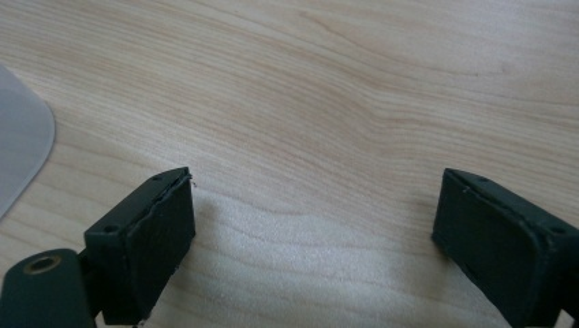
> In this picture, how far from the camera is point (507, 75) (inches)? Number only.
5.0
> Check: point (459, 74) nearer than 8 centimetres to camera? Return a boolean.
false
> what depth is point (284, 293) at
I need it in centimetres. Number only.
9.2
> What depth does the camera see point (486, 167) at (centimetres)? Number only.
11.0
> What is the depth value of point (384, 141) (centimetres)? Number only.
11.4
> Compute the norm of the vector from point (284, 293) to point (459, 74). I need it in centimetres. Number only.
11.5
